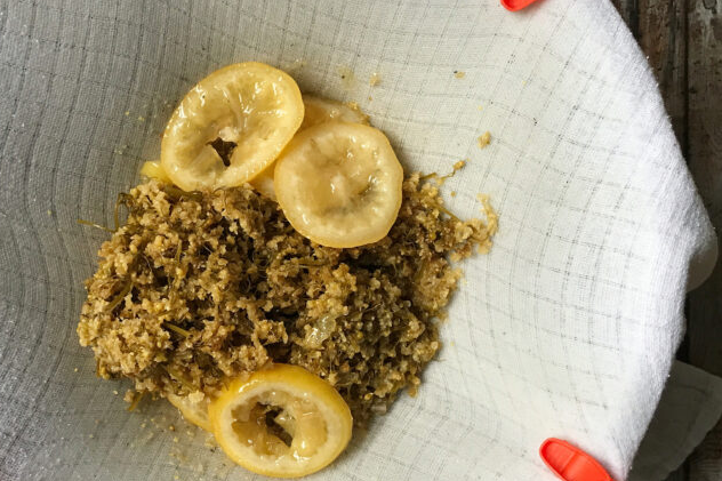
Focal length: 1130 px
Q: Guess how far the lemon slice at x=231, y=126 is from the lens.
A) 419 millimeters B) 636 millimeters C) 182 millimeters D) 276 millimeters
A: A
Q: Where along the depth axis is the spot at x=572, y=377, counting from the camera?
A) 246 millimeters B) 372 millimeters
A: B
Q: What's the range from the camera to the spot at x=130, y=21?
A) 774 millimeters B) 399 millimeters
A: B
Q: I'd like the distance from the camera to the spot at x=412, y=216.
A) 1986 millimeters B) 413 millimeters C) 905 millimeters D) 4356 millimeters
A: B
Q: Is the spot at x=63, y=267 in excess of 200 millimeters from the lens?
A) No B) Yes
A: B
